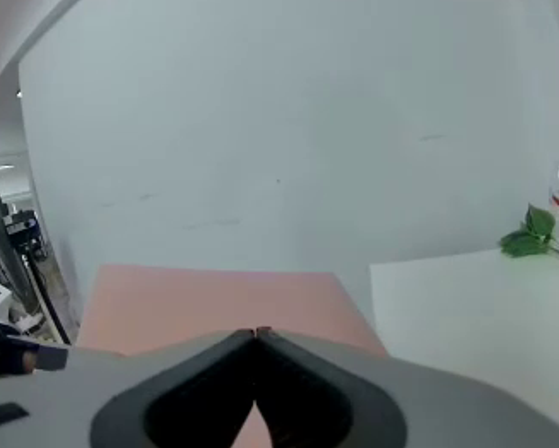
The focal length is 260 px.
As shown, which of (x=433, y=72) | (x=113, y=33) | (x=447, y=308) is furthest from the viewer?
(x=113, y=33)

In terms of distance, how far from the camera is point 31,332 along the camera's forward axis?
1.723 meters

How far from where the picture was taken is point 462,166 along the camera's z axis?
2.152 feet

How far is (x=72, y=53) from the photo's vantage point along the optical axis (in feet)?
2.924

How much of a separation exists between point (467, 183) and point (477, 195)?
0.048 meters

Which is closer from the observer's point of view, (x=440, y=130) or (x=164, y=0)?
(x=440, y=130)

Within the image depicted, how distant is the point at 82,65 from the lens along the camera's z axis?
2.928 feet

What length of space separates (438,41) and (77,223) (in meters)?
1.719

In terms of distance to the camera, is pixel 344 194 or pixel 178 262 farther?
pixel 178 262

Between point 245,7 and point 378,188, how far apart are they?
2.349 feet

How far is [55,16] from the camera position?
0.843 meters

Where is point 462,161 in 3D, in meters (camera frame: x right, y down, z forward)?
(0.521, -0.168, 0.652)

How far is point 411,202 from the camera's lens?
28.45 inches

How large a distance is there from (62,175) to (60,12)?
911 millimetres

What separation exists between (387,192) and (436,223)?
0.176 meters

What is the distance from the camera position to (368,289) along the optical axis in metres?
0.827

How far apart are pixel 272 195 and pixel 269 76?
14.90 inches

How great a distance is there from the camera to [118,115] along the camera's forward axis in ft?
2.975

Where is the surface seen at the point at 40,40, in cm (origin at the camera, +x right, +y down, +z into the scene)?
(-138.4, -107.0, 92.9)

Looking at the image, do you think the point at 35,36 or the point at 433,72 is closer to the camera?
the point at 433,72

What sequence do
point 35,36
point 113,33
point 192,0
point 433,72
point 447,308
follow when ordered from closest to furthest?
point 447,308 < point 433,72 < point 192,0 < point 113,33 < point 35,36

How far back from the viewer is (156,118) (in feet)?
2.837

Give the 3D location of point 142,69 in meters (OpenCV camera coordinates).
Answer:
(-0.525, -0.602, 0.823)
